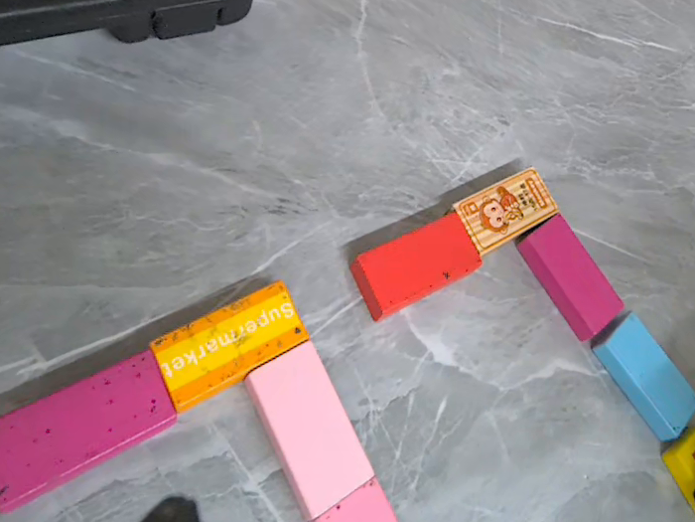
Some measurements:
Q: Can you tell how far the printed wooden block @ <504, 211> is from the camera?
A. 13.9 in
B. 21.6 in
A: A
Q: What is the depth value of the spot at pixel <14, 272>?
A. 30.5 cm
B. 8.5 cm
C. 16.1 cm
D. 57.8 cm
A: A
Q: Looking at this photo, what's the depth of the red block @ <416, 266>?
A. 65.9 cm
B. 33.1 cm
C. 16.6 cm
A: B
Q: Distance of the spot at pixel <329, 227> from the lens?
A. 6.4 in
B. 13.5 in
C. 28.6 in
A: B
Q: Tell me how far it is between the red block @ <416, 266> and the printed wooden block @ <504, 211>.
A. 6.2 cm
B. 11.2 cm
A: A
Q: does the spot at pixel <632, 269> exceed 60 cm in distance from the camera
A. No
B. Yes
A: A
